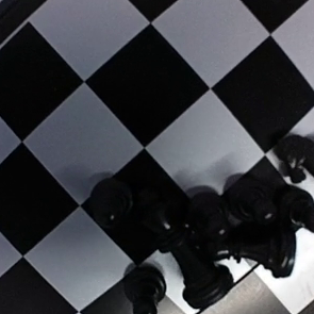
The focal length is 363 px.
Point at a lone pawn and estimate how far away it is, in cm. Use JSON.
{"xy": [145, 292], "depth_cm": 12.4}
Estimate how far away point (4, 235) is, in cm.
13.3
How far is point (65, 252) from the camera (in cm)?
13.3
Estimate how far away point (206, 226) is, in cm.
11.1
